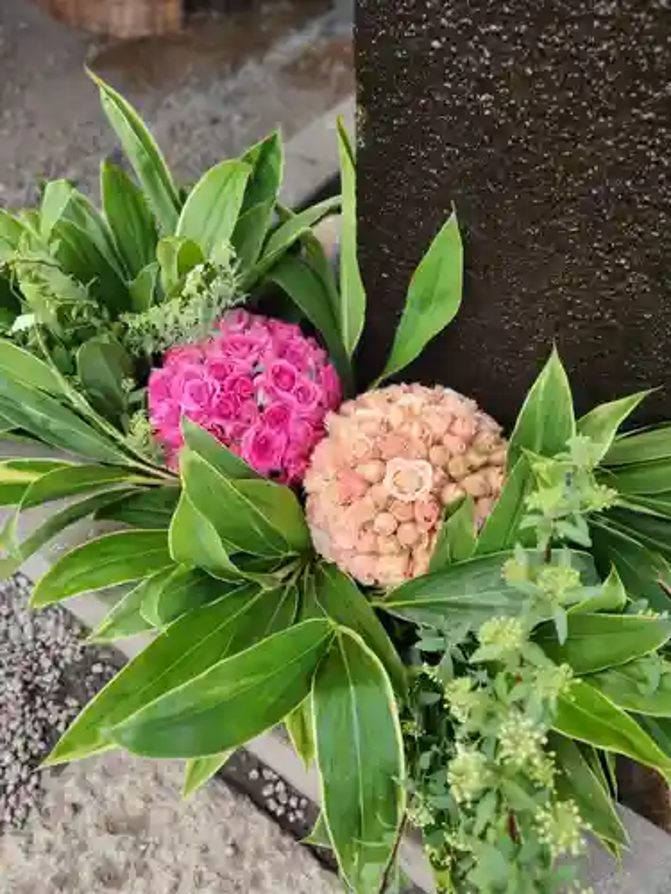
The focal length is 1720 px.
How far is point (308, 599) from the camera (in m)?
1.46
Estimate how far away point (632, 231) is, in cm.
134.4
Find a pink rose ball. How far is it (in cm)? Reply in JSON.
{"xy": [399, 478], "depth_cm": 141.2}
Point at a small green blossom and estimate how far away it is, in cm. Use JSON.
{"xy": [467, 773], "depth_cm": 120.2}
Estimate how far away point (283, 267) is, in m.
1.64
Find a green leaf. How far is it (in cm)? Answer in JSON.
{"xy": [349, 251], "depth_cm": 151.6}
